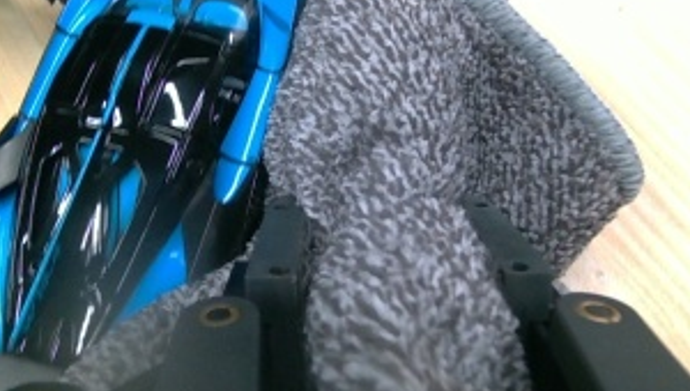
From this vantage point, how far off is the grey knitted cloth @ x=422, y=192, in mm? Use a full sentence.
From the lens, the grey knitted cloth @ x=422, y=192 is about 86 millimeters away.

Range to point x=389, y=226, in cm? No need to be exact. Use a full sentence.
The distance between the lens and point x=389, y=226 is 8 centimeters.

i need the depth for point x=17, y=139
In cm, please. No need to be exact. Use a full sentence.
The z-distance from the camera to point x=17, y=139 is 11 centimeters.

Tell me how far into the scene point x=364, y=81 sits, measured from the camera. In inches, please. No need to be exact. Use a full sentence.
Relative to the camera, point x=364, y=81 sits at a depth of 4 inches.

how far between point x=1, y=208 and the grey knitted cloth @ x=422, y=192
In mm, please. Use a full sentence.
Between point x=1, y=208 and the grey knitted cloth @ x=422, y=192, the distance is 88 millimeters.

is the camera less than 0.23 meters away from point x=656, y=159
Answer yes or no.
Yes

